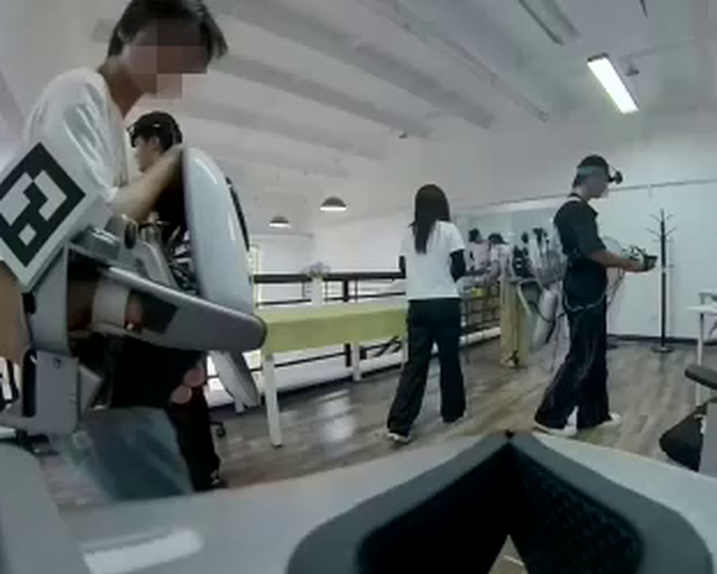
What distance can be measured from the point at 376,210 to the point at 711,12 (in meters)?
4.725

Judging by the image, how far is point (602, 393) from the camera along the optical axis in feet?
5.426

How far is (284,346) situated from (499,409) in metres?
1.456

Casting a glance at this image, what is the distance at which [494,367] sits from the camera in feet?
10.457

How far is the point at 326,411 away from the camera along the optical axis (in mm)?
2573

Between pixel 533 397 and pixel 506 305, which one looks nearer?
pixel 533 397

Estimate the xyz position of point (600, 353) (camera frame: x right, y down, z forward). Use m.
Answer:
(1.305, 0.409, 1.617)

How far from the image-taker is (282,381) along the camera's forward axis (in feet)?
10.064

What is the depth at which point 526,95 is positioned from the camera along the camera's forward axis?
3.389 metres

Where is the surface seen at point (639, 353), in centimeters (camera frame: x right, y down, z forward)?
(276.5, 76.4, 275.0)

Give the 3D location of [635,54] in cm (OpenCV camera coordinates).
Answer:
(222.8, -212.2, 202.1)

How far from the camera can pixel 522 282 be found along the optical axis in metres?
3.097

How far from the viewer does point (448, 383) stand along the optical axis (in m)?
2.083

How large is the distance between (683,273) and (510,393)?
7.952ft

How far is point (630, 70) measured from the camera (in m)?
2.007

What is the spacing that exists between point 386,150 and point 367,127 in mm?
622

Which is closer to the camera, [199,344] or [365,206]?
[199,344]

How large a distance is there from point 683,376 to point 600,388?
1.252 m

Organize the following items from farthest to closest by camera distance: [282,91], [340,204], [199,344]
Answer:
[340,204]
[282,91]
[199,344]

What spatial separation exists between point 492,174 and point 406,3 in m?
2.817

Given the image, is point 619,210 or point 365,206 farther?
point 365,206

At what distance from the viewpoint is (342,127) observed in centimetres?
503.2

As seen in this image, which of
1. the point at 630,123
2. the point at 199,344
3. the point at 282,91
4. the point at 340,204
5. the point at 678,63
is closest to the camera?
the point at 199,344
